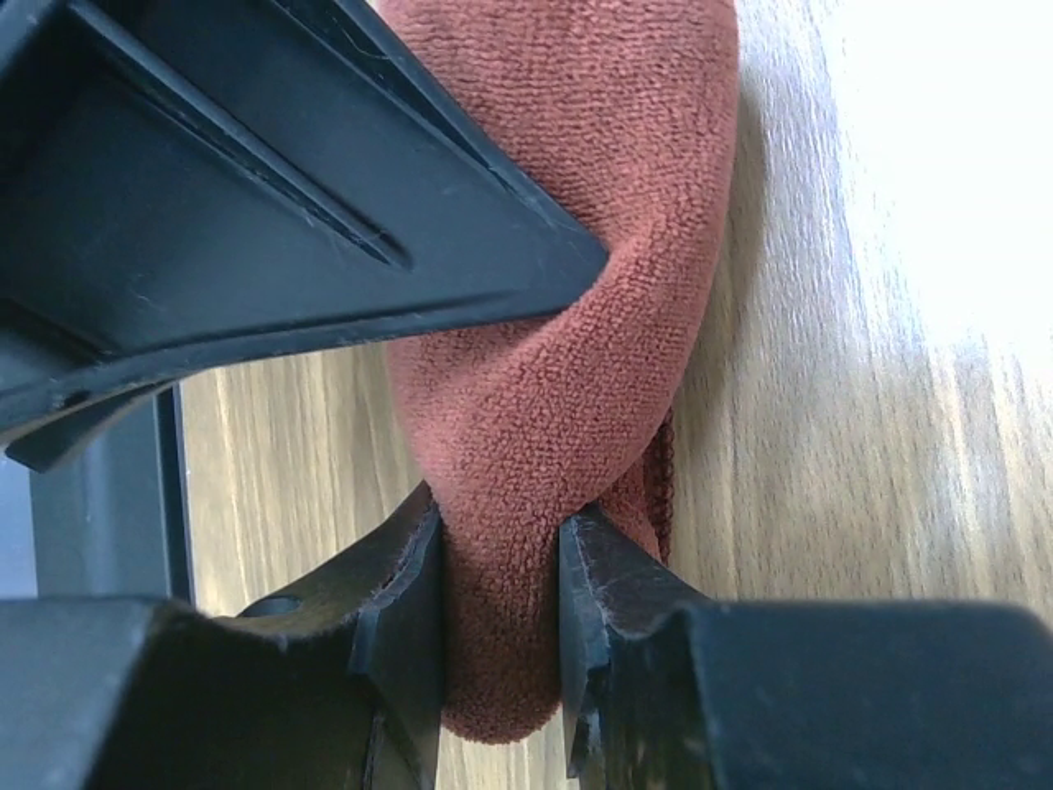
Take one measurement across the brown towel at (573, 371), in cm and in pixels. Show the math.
True size ≈ 5.3 cm
Edges: (390, 371), (683, 371)
Size in the image = 683 − 390 = 293 px
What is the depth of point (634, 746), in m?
0.05
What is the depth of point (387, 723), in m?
0.07
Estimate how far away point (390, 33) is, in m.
0.09
